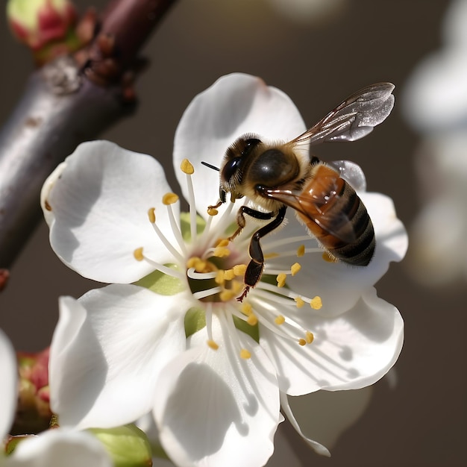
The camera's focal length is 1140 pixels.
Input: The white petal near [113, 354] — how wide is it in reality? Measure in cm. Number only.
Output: 0.9
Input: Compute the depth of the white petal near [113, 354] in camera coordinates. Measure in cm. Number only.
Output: 8.6
